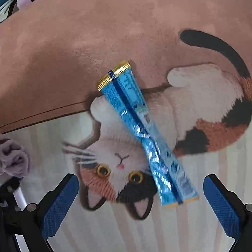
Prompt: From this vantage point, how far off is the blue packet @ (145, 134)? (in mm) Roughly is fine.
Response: ~164 millimetres

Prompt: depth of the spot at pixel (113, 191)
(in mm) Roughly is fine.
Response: ~184 millimetres

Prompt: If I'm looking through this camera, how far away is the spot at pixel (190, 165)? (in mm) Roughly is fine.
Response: ~177 millimetres

